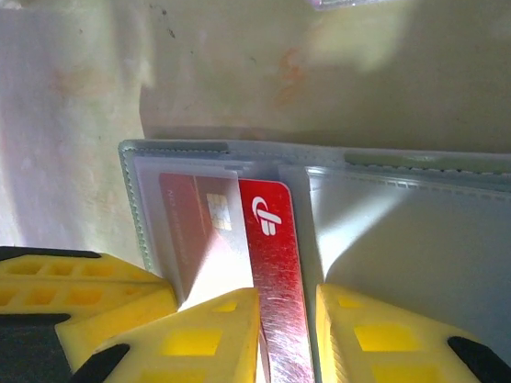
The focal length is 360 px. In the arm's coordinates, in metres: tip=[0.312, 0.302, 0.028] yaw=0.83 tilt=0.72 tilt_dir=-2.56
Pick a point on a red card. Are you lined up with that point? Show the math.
Red card: pixel (266, 206)
Spot straight below the gripper: (300, 293)
Gap right in the image ≈ -0.010 m
Gap up in the image ≈ 0.024 m
Image right, in the arm's axes = (cos(yaw), sin(yaw)) = (cos(0.83), sin(0.83)) = (0.675, 0.738)
Image up, in the arm's axes = (-sin(yaw), cos(yaw)) = (-0.738, 0.675)
Move = gap right * image right + gap up * image up = -0.010 * (0.675, 0.738) + 0.024 * (-0.738, 0.675) = (-0.024, 0.009) m
Target = tip + move = (0.312, 0.302) + (-0.024, 0.009) = (0.288, 0.311) m
Length of the move = sqrt((-0.024)^2 + 0.009^2) = 0.026 m
Lined up (within 0.02 m)? 0.026 >= 0.02, so no
